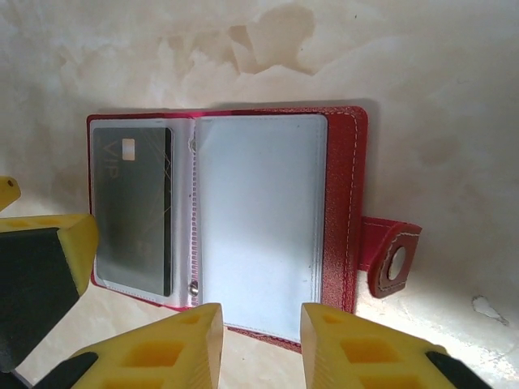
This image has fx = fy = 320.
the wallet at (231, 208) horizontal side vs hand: Left.
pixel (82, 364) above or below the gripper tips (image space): Below.
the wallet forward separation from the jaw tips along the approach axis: 6 cm.
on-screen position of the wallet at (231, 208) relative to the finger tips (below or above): Above.
